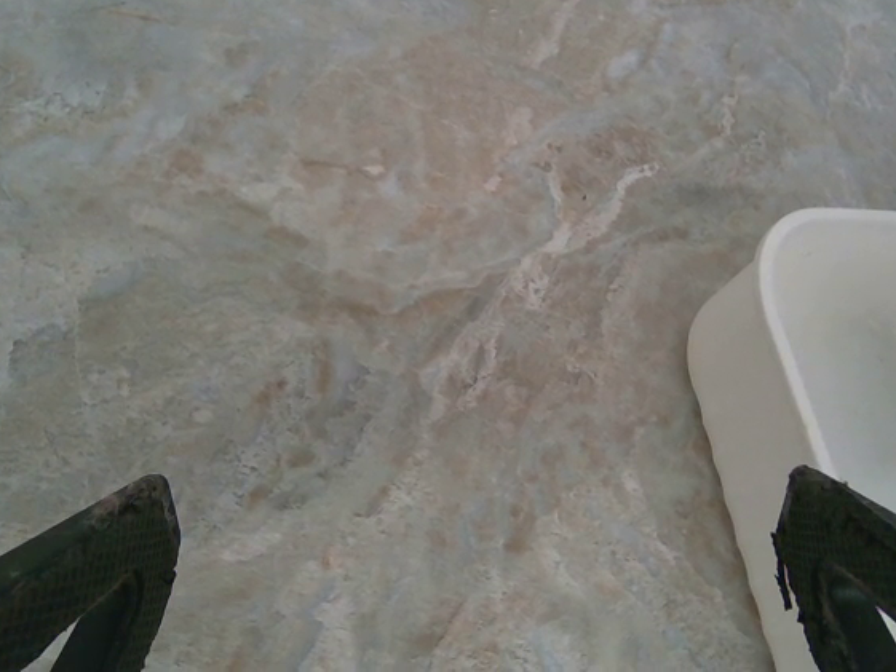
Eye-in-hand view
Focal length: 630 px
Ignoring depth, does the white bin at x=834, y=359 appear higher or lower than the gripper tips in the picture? higher
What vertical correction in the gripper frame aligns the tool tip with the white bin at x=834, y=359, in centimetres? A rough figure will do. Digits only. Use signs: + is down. 9
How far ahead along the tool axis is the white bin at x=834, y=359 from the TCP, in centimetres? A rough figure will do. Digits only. 18
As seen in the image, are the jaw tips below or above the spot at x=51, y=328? below
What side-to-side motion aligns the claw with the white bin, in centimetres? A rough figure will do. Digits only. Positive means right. 17
